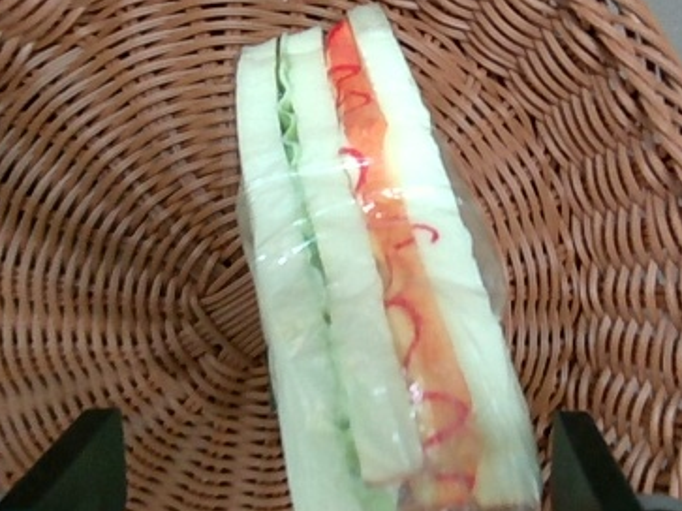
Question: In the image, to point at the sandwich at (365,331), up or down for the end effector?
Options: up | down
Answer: up

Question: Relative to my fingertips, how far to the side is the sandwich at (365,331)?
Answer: Right: 0.6 cm

